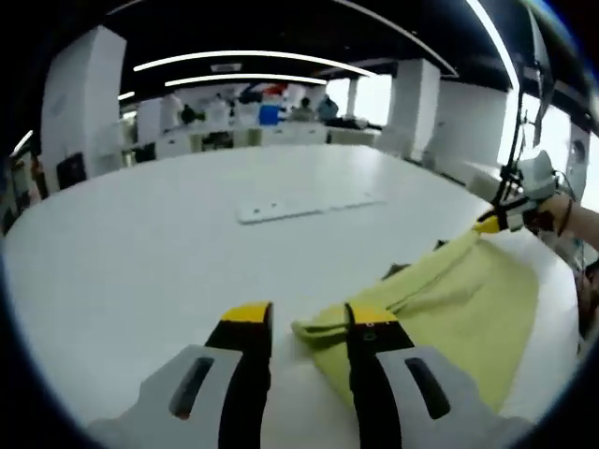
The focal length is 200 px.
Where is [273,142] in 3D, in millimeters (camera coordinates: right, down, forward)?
(-363, -863, 2017)

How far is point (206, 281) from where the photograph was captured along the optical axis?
18.3 cm

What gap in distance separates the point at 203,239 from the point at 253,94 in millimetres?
5859

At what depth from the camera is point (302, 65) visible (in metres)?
4.434

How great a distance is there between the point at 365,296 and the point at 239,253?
0.494 feet

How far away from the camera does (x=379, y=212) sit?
1.102 ft

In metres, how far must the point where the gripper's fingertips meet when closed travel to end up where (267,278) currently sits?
0.083

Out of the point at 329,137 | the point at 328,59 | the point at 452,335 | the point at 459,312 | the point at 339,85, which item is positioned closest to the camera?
the point at 452,335

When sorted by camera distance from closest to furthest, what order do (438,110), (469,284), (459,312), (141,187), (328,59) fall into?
(459,312) < (469,284) < (141,187) < (438,110) < (328,59)

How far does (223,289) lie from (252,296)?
3.2 centimetres

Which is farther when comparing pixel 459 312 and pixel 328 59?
pixel 328 59

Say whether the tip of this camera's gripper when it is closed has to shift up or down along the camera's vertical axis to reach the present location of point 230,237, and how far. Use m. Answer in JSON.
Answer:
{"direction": "up", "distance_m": 0.031}

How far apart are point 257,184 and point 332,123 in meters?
2.333

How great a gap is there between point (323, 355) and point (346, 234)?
0.578 ft

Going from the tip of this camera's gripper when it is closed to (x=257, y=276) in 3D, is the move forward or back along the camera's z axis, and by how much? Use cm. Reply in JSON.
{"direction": "forward", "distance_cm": 7.4}

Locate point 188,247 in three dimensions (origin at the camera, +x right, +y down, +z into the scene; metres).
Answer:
(-0.154, 0.033, 0.225)

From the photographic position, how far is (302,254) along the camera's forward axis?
0.763 feet

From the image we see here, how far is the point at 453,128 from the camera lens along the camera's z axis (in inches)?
119.55

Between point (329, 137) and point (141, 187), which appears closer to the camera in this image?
point (141, 187)

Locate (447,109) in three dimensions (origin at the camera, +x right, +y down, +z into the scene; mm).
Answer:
(3047, -2440, 2995)

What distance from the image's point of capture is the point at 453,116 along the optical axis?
2.938m

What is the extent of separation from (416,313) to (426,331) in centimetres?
2.1

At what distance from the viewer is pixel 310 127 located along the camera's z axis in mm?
2101

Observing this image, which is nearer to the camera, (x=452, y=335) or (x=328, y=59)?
(x=452, y=335)

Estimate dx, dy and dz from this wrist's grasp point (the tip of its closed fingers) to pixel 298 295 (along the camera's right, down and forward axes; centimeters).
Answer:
(-0.6, 1.9, 5.7)

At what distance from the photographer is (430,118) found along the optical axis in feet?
9.984

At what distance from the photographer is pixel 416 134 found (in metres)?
3.152
